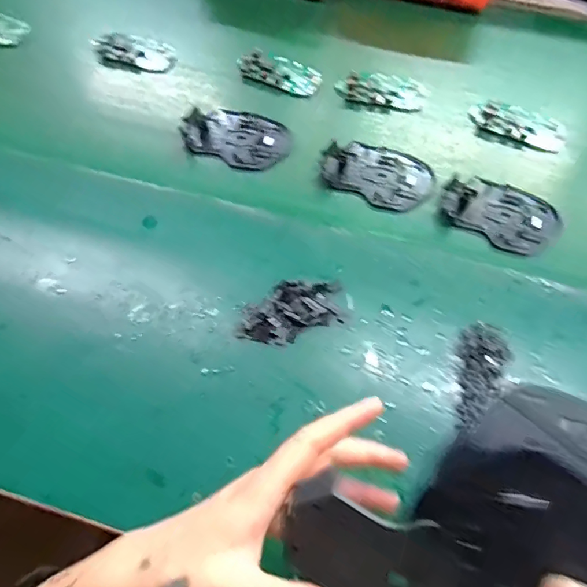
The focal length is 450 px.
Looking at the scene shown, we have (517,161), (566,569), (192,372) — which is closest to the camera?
(566,569)

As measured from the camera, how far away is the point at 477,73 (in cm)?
55.1

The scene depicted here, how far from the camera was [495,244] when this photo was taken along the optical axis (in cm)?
44.3

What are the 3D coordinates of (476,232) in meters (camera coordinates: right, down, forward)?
(0.181, -0.060, 0.449)

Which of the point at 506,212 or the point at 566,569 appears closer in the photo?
the point at 566,569

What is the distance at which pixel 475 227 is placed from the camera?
17.73 inches

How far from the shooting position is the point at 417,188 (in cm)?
46.7

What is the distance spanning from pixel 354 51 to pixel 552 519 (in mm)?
542

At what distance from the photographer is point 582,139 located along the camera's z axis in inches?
19.91

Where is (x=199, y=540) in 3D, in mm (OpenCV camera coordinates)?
(-49, 130, 237)

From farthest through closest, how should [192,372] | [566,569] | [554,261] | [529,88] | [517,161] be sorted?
[529,88] → [517,161] → [554,261] → [192,372] → [566,569]

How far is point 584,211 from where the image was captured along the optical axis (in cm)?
46.5

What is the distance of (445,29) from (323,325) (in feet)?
1.450

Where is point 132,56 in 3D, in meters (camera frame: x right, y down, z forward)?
(-0.189, -0.278, 0.534)

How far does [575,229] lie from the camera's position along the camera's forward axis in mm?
452

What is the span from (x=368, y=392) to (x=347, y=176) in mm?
225

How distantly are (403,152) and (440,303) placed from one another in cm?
17.7

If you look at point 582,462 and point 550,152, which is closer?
point 582,462

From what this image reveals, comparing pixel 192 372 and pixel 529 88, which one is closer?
pixel 192 372

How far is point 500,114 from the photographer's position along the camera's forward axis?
50.7cm

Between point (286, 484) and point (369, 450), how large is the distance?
0.060 metres

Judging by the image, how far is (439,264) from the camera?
17.12 inches

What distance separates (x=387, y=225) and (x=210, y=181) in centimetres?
18.9
